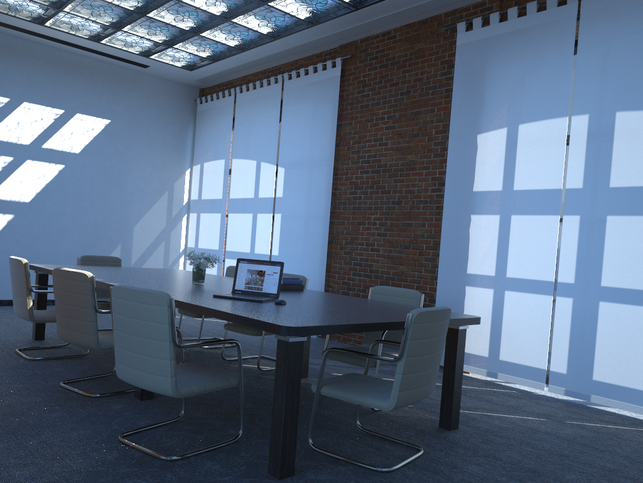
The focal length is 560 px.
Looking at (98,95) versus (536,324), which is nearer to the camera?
(536,324)

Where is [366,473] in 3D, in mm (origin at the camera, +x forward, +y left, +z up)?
(3050, -246, -1147)

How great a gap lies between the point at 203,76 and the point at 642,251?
744 cm

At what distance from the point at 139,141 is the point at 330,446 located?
768 cm

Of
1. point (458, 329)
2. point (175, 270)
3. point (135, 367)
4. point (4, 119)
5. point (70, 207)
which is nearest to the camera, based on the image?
point (135, 367)

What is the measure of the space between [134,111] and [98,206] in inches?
69.4

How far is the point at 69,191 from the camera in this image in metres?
8.89

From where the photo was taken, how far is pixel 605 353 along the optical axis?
16.0 ft

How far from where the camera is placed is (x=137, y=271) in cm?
615

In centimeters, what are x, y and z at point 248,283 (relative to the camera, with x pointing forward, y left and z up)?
(414, 54, -15)

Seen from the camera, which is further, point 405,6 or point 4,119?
point 4,119

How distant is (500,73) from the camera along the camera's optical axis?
18.7 ft

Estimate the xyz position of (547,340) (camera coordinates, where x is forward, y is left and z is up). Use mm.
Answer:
(5244, -2133, -723)

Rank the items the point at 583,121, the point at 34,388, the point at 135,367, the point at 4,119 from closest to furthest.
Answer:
the point at 135,367 < the point at 34,388 < the point at 583,121 < the point at 4,119

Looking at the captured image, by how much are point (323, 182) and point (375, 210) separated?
100 cm

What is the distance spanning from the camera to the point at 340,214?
7459 mm

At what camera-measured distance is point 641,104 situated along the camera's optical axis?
4729mm

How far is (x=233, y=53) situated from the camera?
326 inches

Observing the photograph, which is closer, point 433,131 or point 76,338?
point 76,338

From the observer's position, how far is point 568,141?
567 cm

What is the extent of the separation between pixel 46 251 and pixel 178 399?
18.7 ft

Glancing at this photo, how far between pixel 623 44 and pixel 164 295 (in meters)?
4.47

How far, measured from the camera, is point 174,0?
660cm
